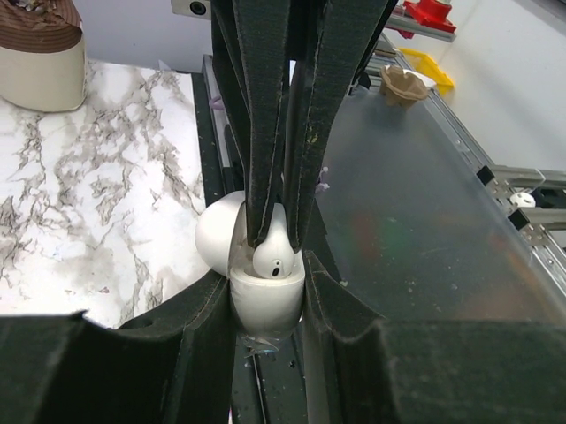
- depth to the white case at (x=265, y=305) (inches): 3.9
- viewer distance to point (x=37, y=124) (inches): 17.3
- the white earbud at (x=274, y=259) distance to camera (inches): 4.0
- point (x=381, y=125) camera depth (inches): 27.5
